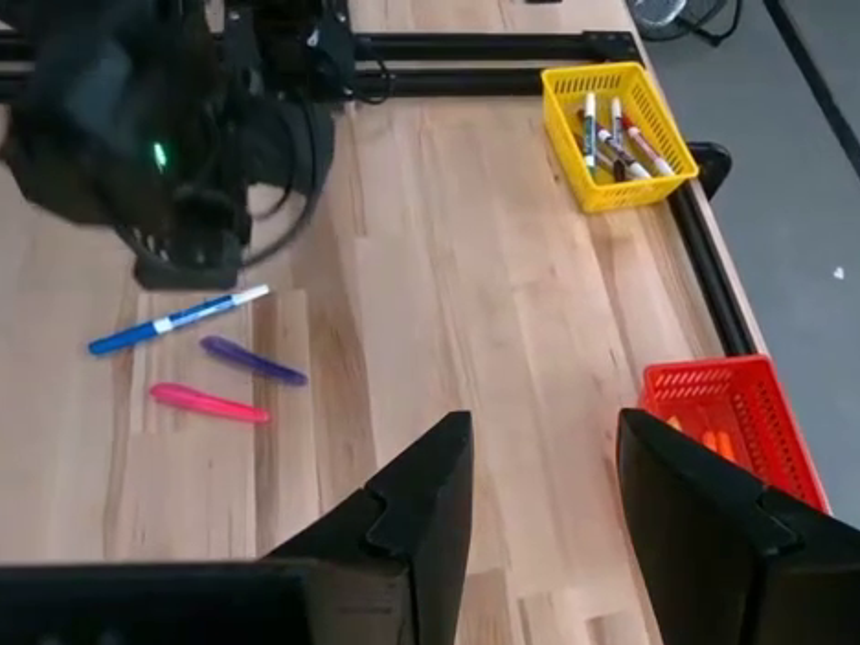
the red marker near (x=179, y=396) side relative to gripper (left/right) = left
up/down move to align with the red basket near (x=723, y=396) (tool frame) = 18 cm down
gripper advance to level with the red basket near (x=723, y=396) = 36 cm
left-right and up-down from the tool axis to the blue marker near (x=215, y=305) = 24 cm left, then 10 cm down
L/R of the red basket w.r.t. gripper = right
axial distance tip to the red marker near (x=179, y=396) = 30 cm
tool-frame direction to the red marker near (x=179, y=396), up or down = down
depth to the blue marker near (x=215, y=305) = 48 cm
